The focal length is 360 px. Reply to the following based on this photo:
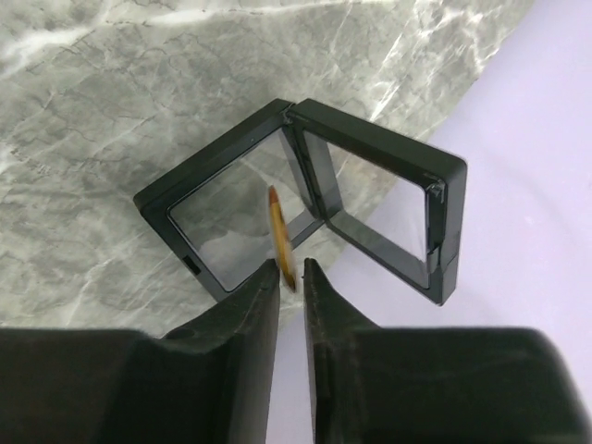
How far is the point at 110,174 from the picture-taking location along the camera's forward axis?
4.58 inches

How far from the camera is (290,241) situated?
0.18m

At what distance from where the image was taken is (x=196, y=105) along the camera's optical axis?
12.4 centimetres

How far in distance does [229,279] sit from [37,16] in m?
0.12

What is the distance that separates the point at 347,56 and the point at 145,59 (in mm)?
86

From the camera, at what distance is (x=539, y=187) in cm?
23.5

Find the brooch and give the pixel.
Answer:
[282, 238]

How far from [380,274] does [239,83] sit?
0.561ft

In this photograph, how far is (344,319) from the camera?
8.4 cm

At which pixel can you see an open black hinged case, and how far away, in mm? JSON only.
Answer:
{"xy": [213, 156], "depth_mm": 131}

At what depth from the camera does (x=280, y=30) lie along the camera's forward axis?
0.13m

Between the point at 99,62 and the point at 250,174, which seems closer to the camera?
the point at 99,62

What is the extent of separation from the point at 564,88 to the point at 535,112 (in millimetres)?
26

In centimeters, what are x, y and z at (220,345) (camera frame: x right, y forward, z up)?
(-1.4, 6.1, -2.1)

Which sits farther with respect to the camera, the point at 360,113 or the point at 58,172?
the point at 360,113

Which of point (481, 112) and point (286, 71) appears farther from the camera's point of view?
point (481, 112)

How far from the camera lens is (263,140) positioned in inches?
5.51

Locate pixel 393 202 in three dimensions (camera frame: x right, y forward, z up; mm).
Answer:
(59, 239, 12)

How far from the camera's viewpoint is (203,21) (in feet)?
0.37
